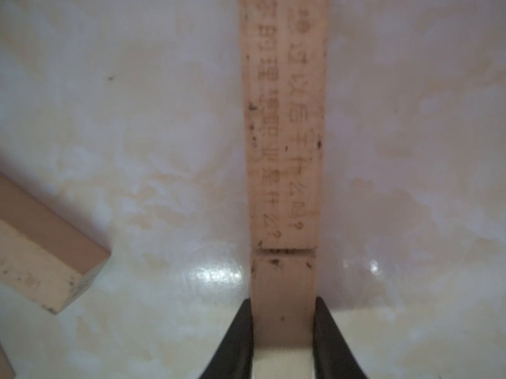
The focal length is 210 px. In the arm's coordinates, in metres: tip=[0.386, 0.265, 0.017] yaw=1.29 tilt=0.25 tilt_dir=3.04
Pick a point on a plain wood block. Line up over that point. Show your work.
Plain wood block: at (282, 279)
Where the gripper would land: (280, 311)
Gap right in the image ≈ 0.001 m
Gap up in the image ≈ 0.023 m
Image right, in the arm's axes = (cos(yaw), sin(yaw)) = (cos(1.29), sin(1.29)) = (0.277, 0.961)
Image up, in the arm's axes = (-sin(yaw), cos(yaw)) = (-0.961, 0.277)
Move = gap right · image right + gap up · image up = 0.001 · (0.277, 0.961) + 0.023 · (-0.961, 0.277) = (-0.022, 0.007) m
New position = tip + move = (0.386, 0.265) + (-0.022, 0.007) = (0.364, 0.272) m
Length of the move = √((-0.022)² + 0.007²) = 0.023 m
Lined up before the move (within 0.02 m)? 0.023 ≥ 0.02, so no
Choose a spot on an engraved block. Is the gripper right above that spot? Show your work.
Engraved block: at (284, 131)
Where the gripper would land: (280, 311)
Gap right in the image ≈ 0.001 m
Gap up in the image ≈ 0.072 m
Image right, in the arm's axes = (cos(yaw), sin(yaw)) = (cos(1.29), sin(1.29)) = (0.277, 0.961)
Image up, in the arm's axes = (-sin(yaw), cos(yaw)) = (-0.961, 0.277)
Move = gap right · image right + gap up · image up = 0.001 · (0.277, 0.961) + 0.072 · (-0.961, 0.277) = (-0.069, 0.021) m
New position = tip + move = (0.386, 0.265) + (-0.069, 0.021) = (0.317, 0.286) m
Length of the move = √((-0.069)² + 0.021²) = 0.072 m
Lined up (within 0.02 m)? 0.072 ≥ 0.02, so no
